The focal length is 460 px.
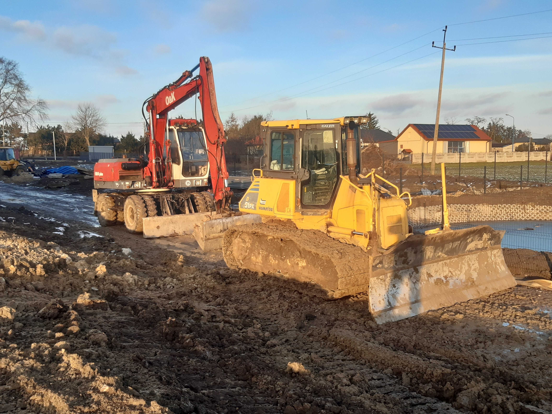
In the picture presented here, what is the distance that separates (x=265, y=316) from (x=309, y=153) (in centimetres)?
253

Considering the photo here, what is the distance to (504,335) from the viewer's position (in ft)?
17.5

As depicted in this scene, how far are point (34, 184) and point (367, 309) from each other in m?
28.7

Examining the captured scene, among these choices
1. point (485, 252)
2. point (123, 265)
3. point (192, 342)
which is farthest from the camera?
point (123, 265)

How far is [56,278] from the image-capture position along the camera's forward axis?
6938mm

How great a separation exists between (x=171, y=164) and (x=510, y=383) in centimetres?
1022

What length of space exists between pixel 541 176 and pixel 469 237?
24285mm

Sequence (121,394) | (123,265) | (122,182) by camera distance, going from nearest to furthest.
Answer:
(121,394), (123,265), (122,182)

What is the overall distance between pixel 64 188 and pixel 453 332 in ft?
87.2

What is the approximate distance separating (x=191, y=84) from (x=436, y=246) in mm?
7865

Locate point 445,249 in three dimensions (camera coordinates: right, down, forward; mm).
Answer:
(2402, 608, 6480)

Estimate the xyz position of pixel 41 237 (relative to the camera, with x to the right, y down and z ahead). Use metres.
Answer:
(-5.72, 0.75, 11.18)

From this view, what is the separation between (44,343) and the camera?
415cm

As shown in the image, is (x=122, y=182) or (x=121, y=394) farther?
(x=122, y=182)

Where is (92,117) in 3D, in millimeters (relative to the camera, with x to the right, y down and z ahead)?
(-27326, -13382, 68188)

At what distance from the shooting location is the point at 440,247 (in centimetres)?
640

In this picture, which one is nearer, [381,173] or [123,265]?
[123,265]

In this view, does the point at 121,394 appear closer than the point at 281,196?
Yes

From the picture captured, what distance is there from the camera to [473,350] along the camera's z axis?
492 cm

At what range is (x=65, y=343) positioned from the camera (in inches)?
164

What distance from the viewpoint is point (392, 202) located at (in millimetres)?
6555

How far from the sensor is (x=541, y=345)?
5.12 meters

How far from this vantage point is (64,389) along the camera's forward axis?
3.38 m
